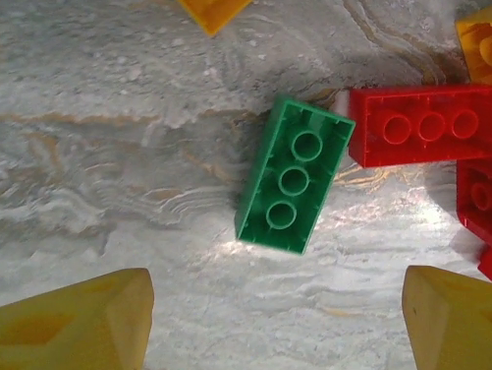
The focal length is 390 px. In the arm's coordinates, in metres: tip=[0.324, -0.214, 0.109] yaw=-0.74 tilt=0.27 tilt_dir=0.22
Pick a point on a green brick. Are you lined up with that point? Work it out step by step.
Green brick: pixel (295, 175)
Where the gripper would land: (248, 188)
Offset right in the picture ≈ 0.021 m
Offset up in the picture ≈ 0.004 m
Picture right, in the arm's axes = (cos(yaw), sin(yaw)) = (cos(-0.74), sin(-0.74)) = (0.738, -0.674)
Picture up, in the arm's axes = (-sin(yaw), cos(yaw)) = (0.674, 0.738)
Move = offset right × picture right + offset up × picture up = 0.021 × (0.738, -0.674) + 0.004 × (0.674, 0.738) = (0.018, -0.011) m
New position = tip + move = (0.324, -0.214) + (0.018, -0.011) = (0.342, -0.225) m
Distance to move = √(0.018² + (-0.011)²) = 0.021 m
Lined up (within 0.02 m)? 0.021 ≥ 0.02, so no
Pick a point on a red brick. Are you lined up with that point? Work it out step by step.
Red brick: pixel (425, 124)
Where the gripper would land: (248, 188)
Offset right in the picture ≈ 0.079 m
Offset up in the picture ≈ 0.025 m
Picture right, in the arm's axes = (cos(yaw), sin(yaw)) = (cos(-0.74), sin(-0.74)) = (0.738, -0.674)
Picture up, in the arm's axes = (-sin(yaw), cos(yaw)) = (0.674, 0.738)
Move = offset right × picture right + offset up × picture up = 0.079 × (0.738, -0.674) + 0.025 × (0.674, 0.738) = (0.075, -0.035) m
New position = tip + move = (0.324, -0.214) + (0.075, -0.035) = (0.399, -0.249) m
Distance to move = √(0.075² + (-0.035)²) = 0.083 m
Lined up (within 0.02 m)? 0.083 ≥ 0.02, so no
